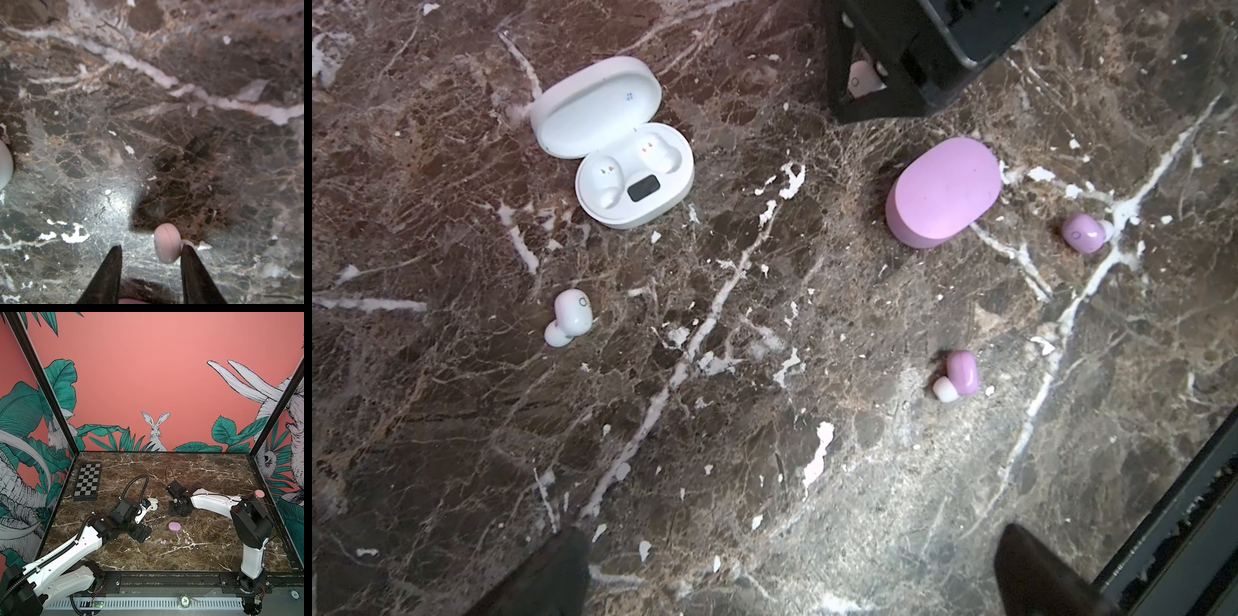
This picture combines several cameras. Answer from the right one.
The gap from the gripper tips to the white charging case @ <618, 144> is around nineteen centimetres.
